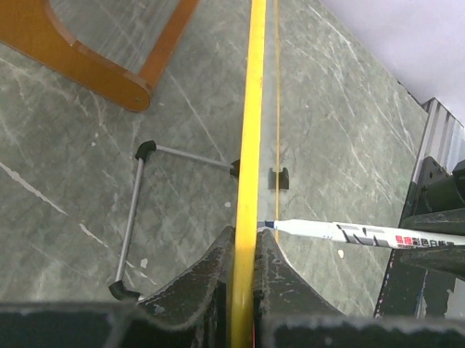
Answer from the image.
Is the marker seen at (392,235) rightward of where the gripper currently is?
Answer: Yep
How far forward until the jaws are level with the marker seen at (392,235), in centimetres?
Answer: The marker seen at (392,235): 2.8 centimetres.
